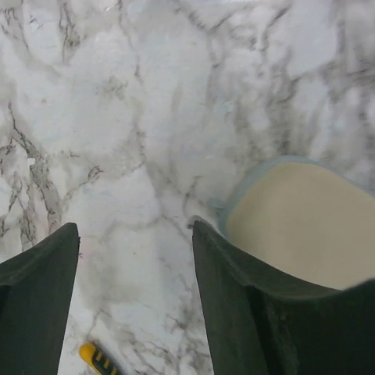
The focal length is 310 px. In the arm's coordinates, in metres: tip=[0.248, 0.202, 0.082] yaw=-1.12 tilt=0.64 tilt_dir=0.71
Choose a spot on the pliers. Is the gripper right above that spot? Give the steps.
Pliers: at (94, 359)
Spot straight below the gripper: (157, 191)
Offset right in the image ≈ -0.052 m
Offset up in the image ≈ -0.142 m
Image right, in the arm's axes = (cos(yaw), sin(yaw)) = (cos(-1.12), sin(-1.12)) = (0.436, -0.900)
Image up, in the arm's axes = (-sin(yaw), cos(yaw)) = (0.900, 0.436)
Move = offset right × image right + offset up × image up = -0.052 × (0.436, -0.900) + (-0.142) × (0.900, 0.436) = (-0.150, -0.015) m
Goal = tip + move = (0.248, 0.202) + (-0.150, -0.015) = (0.098, 0.187) m
Length of the move = √((-0.150)² + (-0.015)²) = 0.151 m
Lined up (within 0.02 m)? 0.151 ≥ 0.02, so no
